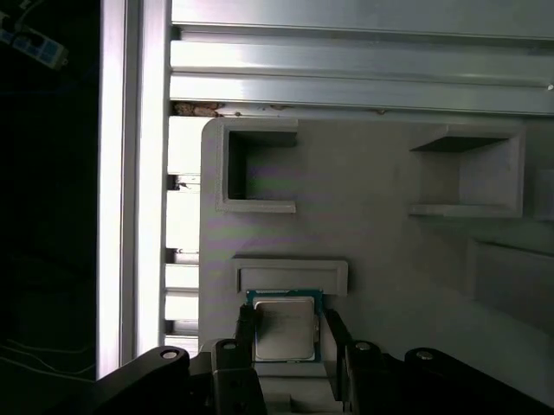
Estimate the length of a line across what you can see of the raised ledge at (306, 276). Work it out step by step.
True size ≈ 5.6 cm
Edges: (233, 274), (347, 278)
Size in pixels = √((347 - 233)² + (278 - 274)²) = 114 px
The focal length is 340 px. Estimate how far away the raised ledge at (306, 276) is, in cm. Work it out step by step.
Distance from the camera = focal length · true size / size in pixels = 340 · 5.6 / 114 = 16.7 cm
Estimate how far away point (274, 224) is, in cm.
17.8
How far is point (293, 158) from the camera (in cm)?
17.7
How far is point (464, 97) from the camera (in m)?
0.18
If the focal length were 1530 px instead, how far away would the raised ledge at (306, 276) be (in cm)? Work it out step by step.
Distance from the camera = focal length · true size / size in pixels = 1530 · 5.6 / 114 = 75.2 cm
